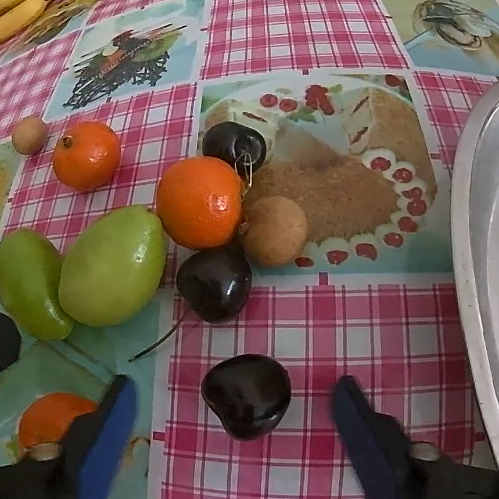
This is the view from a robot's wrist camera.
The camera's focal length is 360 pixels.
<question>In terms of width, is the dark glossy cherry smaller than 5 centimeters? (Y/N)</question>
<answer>Y</answer>
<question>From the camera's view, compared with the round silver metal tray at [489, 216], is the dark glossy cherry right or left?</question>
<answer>left</answer>
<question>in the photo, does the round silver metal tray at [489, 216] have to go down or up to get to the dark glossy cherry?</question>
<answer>down</answer>
